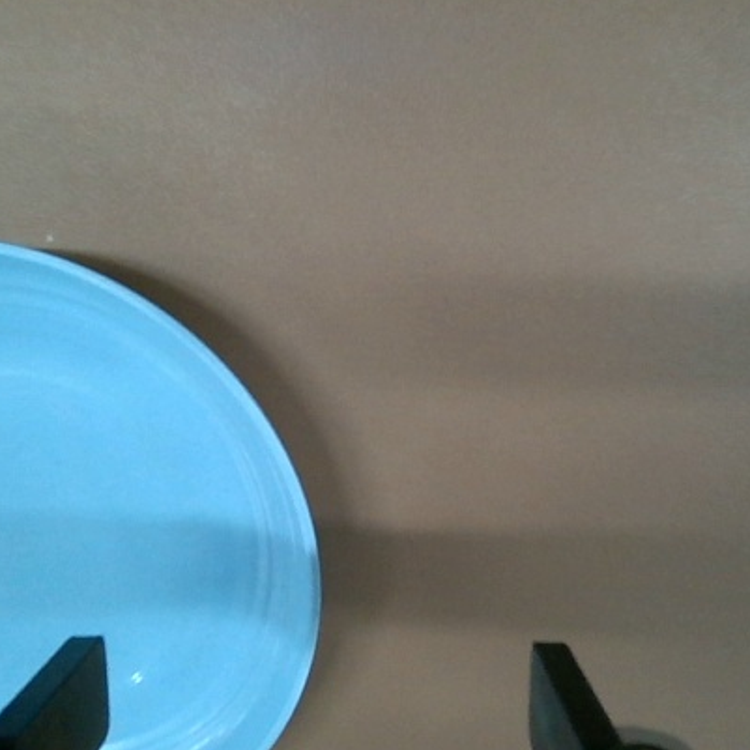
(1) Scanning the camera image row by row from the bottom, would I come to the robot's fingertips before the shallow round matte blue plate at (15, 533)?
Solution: yes
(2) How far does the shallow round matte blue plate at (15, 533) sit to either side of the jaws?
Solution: 103 mm to the left
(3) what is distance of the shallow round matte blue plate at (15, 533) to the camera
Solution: 231 mm
